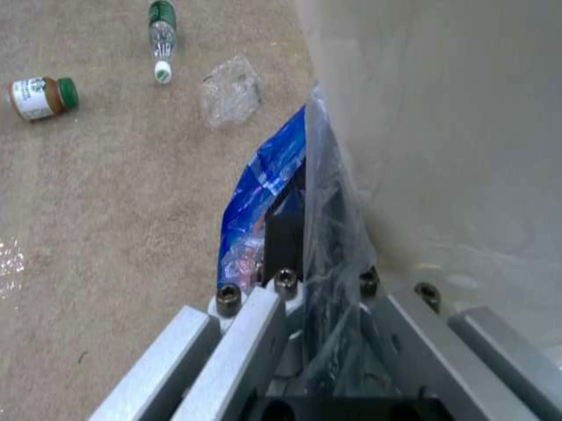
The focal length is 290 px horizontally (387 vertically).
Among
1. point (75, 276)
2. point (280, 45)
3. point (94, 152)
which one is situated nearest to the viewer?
point (75, 276)

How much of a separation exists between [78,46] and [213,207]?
0.453 metres

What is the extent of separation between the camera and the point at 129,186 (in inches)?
19.83

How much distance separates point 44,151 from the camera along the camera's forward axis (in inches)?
20.26

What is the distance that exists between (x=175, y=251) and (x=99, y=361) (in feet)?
0.493

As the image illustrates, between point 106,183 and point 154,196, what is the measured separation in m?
0.087

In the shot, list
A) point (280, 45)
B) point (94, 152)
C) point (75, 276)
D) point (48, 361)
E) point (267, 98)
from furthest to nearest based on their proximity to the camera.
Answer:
1. point (280, 45)
2. point (267, 98)
3. point (94, 152)
4. point (75, 276)
5. point (48, 361)

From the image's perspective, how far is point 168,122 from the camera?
1.885ft

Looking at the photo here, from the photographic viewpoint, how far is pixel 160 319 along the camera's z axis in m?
0.419

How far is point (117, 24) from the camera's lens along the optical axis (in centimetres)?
68.4

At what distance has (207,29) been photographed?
713 mm

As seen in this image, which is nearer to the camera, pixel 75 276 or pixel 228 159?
pixel 75 276

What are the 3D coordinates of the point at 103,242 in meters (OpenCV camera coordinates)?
(-0.284, 0.041, 0.457)

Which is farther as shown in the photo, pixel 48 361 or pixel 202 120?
pixel 202 120

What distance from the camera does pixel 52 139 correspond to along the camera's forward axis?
529 mm

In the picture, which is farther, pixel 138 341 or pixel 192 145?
pixel 192 145

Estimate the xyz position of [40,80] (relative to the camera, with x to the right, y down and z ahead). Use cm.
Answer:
(-43.6, -17.4, 51.9)

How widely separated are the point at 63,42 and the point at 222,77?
0.393 m

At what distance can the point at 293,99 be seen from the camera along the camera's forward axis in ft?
2.104

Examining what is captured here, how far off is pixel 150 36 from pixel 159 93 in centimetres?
10.3

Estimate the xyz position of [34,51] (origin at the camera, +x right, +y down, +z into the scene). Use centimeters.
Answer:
(-53.2, -25.5, 61.9)

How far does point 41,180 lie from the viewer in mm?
491

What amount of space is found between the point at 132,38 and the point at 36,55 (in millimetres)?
193
